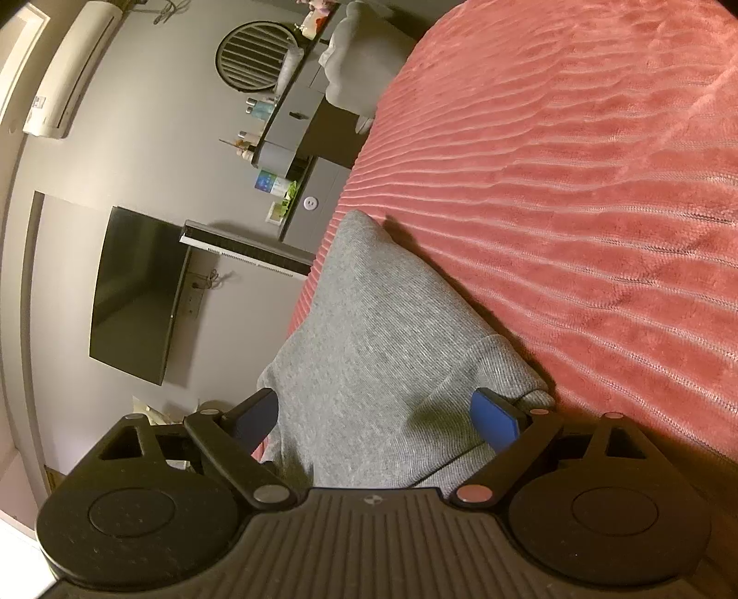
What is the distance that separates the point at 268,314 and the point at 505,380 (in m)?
2.092

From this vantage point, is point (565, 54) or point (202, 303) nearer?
point (565, 54)

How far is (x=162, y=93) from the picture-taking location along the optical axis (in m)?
1.443

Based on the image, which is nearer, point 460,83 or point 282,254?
point 460,83

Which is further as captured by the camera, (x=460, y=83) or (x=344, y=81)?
(x=344, y=81)

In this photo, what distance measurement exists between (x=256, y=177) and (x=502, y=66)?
1.793 m

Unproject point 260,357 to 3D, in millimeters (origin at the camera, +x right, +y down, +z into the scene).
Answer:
(-712, 275, 2178)

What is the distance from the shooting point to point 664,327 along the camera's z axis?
8.8 cm

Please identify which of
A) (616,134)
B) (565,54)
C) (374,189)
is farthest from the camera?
(374,189)

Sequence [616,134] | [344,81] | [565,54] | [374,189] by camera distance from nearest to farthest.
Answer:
[616,134], [565,54], [374,189], [344,81]

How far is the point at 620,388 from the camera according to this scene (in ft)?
0.329

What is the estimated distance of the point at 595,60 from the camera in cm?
12.8

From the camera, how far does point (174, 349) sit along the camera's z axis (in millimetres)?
2026

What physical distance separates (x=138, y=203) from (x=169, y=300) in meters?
0.624

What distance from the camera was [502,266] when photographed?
0.184 meters

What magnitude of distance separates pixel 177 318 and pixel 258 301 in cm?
55.7

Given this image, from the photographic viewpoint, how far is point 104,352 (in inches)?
71.55

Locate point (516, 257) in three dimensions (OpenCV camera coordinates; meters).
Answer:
(0.079, -0.031, 0.174)

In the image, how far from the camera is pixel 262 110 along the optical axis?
1517mm

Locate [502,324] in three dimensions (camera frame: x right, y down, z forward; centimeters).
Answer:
(6.6, 0.4, 16.5)

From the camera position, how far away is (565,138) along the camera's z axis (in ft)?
0.488

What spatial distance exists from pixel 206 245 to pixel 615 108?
5.898 feet

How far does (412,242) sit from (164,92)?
208.4 centimetres
